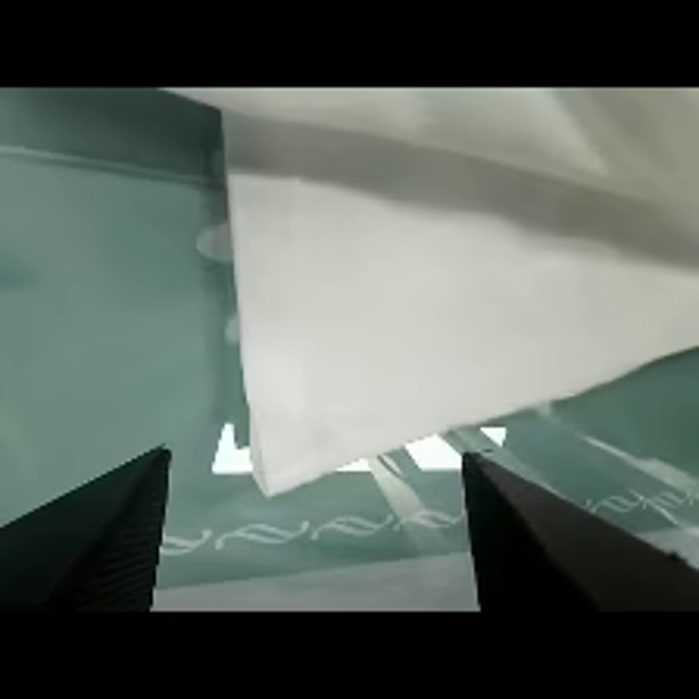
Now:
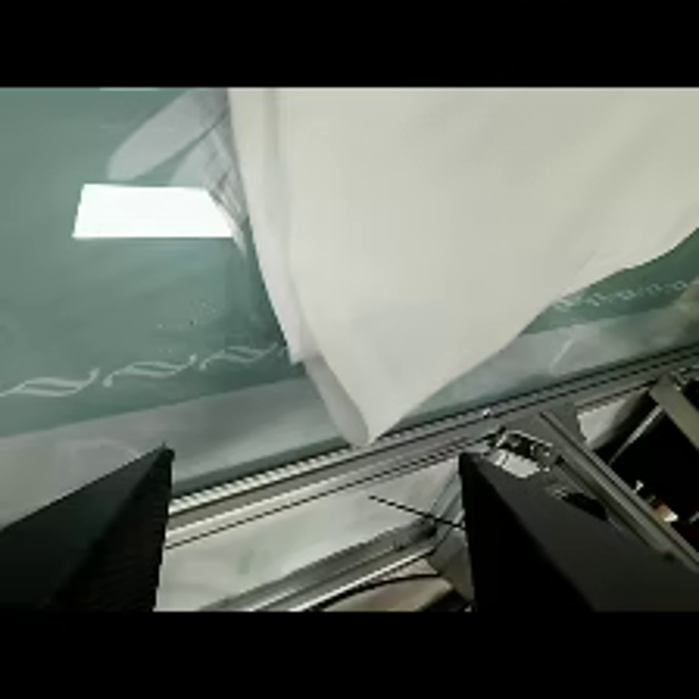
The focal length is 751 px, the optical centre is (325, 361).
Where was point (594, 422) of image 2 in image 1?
out of view
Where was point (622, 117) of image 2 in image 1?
out of view
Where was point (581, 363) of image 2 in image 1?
out of view
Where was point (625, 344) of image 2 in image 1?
out of view
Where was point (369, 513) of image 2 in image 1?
out of view
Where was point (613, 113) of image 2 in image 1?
out of view
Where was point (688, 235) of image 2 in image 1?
out of view
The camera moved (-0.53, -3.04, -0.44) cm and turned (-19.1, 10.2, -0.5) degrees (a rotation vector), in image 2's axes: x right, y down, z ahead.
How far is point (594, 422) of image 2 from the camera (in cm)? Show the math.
In image 1: out of view, so can't triangulate
Estimated depth ≈ 59.6 cm
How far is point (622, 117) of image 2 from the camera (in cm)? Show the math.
In image 1: out of view, so can't triangulate
Estimated depth ≈ 32.5 cm
